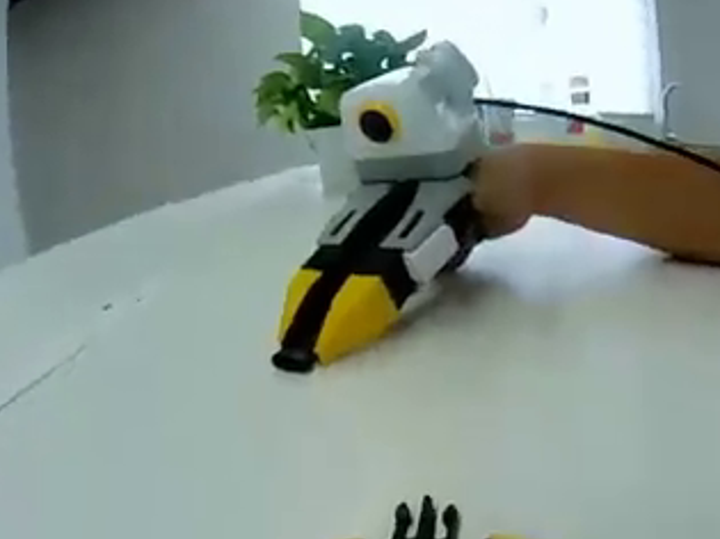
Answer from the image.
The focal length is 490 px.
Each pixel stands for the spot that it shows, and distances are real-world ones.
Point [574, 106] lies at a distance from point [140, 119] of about 241 centimeters.
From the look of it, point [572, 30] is 193 centimeters from the camera.
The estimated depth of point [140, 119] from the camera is 247 centimeters.
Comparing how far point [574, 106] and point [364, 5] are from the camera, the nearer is point [574, 106].
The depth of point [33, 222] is 279 centimeters.
